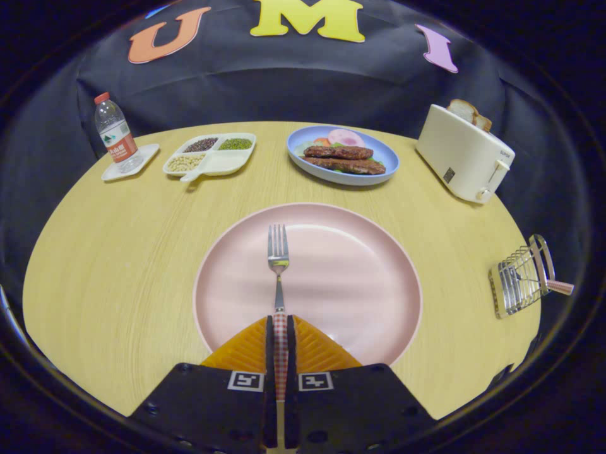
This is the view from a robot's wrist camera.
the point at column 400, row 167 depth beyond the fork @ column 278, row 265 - 18 centimetres
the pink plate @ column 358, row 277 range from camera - 19 centimetres
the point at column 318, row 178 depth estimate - 31 centimetres
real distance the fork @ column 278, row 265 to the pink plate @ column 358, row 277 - 8 centimetres
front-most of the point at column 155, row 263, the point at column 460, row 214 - the point at column 155, row 263
